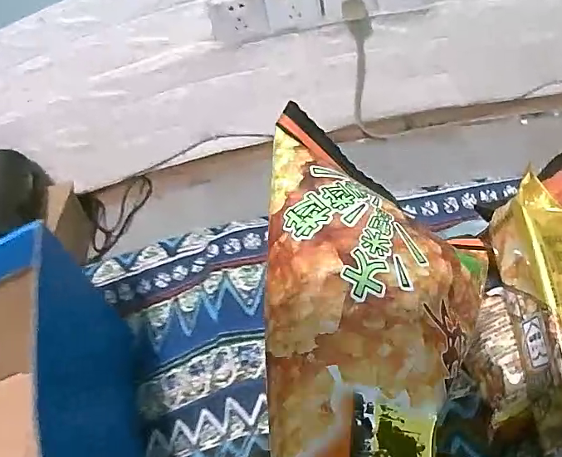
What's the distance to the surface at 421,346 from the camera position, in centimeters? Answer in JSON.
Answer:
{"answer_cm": 9.7}
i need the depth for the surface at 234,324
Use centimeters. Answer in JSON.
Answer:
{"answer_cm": 28.8}
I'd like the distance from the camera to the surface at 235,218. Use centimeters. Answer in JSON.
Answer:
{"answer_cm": 89.1}
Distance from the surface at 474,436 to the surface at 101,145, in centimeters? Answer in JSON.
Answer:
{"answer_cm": 82.6}
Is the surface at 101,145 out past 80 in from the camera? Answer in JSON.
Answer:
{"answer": false}
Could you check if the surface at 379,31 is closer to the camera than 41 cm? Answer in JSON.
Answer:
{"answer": false}
